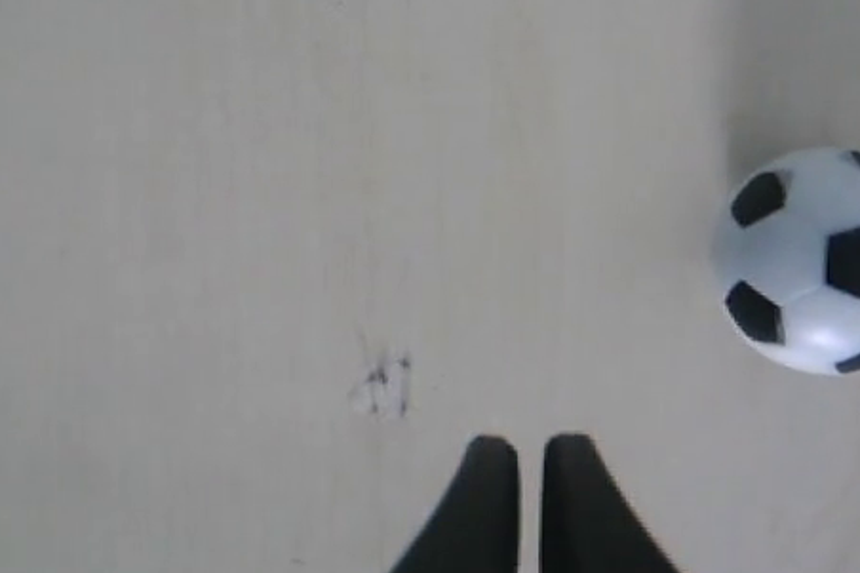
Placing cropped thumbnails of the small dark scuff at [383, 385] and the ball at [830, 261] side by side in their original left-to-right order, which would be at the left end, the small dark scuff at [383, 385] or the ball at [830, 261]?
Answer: the small dark scuff
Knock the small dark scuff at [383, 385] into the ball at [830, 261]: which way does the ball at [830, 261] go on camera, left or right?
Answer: right
